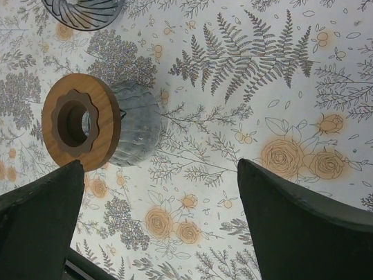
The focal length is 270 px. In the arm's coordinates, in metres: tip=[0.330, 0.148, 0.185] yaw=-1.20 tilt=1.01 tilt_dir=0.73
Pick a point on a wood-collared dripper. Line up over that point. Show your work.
Wood-collared dripper: pixel (105, 125)
Going straight down, the gripper lands at: (238, 154)
Error right in the picture ≈ -0.094 m
Error up in the picture ≈ 0.030 m
Picture right, in the arm's axes = (cos(yaw), sin(yaw)) = (cos(-1.20), sin(-1.20)) = (0.362, -0.932)
Picture up, in the arm's axes = (-sin(yaw), cos(yaw)) = (0.932, 0.362)
Move = error right × picture right + error up × picture up = -0.094 × (0.362, -0.932) + 0.030 × (0.932, 0.362) = (-0.006, 0.098) m
New position = tip + move = (0.330, 0.148) + (-0.006, 0.098) = (0.324, 0.246) m
Length of the move = √((-0.006)² + 0.098²) = 0.098 m
Already lined up (within 0.02 m)? 0.098 ≥ 0.02, so no
